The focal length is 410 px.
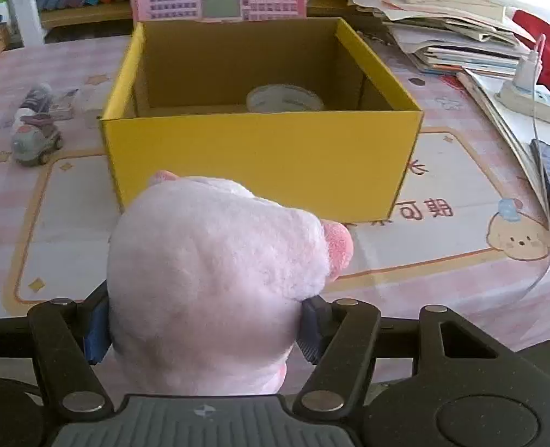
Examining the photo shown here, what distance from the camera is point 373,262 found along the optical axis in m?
0.338

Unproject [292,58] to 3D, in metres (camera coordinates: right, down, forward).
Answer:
(0.025, -0.192, 0.450)

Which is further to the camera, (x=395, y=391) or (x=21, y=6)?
(x=21, y=6)

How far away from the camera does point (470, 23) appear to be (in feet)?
1.836

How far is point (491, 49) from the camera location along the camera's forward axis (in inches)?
22.47

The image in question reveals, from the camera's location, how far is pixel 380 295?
0.316 metres

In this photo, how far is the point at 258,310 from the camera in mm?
100

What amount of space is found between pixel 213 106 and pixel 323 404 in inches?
18.23

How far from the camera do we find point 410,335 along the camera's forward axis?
88 millimetres

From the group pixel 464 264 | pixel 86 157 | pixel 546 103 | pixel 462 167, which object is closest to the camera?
pixel 464 264

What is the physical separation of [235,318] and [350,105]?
36.9cm

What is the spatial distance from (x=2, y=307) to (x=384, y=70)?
1.253 feet

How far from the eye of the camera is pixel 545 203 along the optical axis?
0.394 metres

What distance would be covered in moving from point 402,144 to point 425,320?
0.797 ft

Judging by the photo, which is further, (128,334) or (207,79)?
(207,79)

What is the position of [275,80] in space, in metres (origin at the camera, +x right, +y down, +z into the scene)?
(0.004, -0.171, 0.469)

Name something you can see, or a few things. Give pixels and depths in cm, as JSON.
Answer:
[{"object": "yellow box", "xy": [260, 162], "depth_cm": 29.7}, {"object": "pink plush toy", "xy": [216, 276], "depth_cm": 9.6}]

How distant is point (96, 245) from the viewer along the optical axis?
322 millimetres
